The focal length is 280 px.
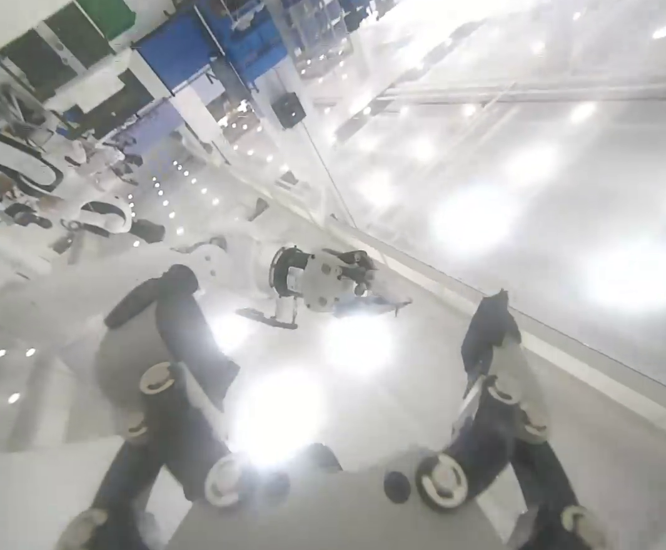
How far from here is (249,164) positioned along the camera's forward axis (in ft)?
22.79

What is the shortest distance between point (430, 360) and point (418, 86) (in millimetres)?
5185

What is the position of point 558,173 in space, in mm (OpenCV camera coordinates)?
(2524, -1120, 3083)

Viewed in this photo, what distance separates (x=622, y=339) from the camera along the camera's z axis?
2.02 metres

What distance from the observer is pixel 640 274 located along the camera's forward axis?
6.704 feet

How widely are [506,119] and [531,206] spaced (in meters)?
1.75

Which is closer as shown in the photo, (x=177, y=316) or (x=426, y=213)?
(x=177, y=316)

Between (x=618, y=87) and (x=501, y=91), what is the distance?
4.751ft

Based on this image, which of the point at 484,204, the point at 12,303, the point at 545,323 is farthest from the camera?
the point at 484,204

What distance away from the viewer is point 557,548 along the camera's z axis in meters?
0.06

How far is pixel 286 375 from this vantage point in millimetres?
3245

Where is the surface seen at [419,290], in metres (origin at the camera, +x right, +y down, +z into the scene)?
(1.091, 0.213, 3.433)

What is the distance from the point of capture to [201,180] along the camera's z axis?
7.29 meters

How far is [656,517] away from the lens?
5.049 ft

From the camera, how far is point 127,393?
80 millimetres

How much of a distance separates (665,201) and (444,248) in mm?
1837

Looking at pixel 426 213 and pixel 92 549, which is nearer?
pixel 92 549

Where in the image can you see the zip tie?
(391,302)
